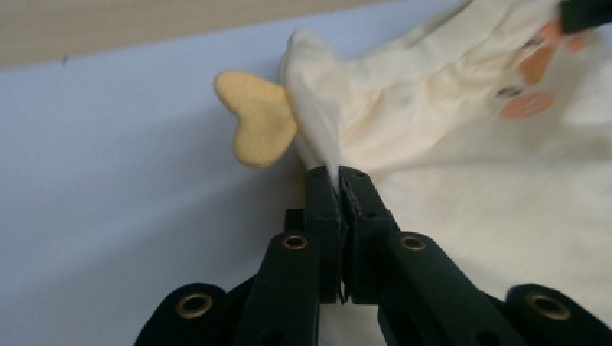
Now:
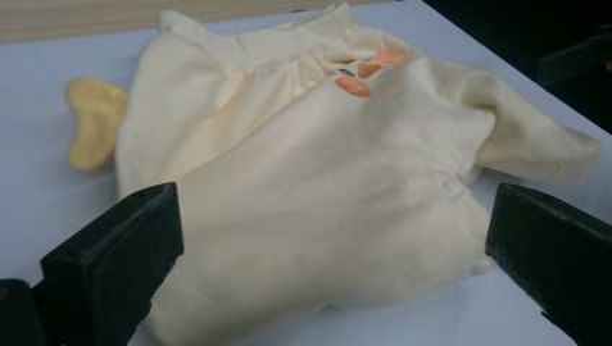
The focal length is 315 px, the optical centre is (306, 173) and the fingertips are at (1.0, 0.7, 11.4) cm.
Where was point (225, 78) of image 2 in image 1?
[352, 101]
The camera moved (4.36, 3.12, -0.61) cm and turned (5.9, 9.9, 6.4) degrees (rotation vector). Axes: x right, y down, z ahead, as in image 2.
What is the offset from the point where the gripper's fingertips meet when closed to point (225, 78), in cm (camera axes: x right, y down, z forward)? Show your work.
Same point in image 1: (352, 101)
Lens distortion: small
With the camera's turn undone = (352, 101) rotated by (-5.9, -9.9, -6.4) degrees = (291, 133)
Disparity in x = 291 - 225 = 66 px
Pixels from centre = 291 - 306 = -15 px
Depth = (focal length * move right - pixels from centre * move ahead) / disparity = (315 * 4.36 - (-15) * (-0.61)) / 66 = (1373.4 - 9.15) / 66 = 1364.25 / 66 = 20.7 cm
Right of the camera = (x - centre x) * depth / focal length = (225 - 306) * 20.7 / 315 = -5.3 cm
Down from the camera = (y - centre y) * depth / focal length = (78 - 173) * 20.7 / 315 = -6.2 cm
From the fingertips = (right, down, depth) - fingertips = (-5.3, -6.2, 20.7) - (1.0, 0.7, 11.4) = (-6.3, -6.9, 9.3) cm
Between the fingers? no
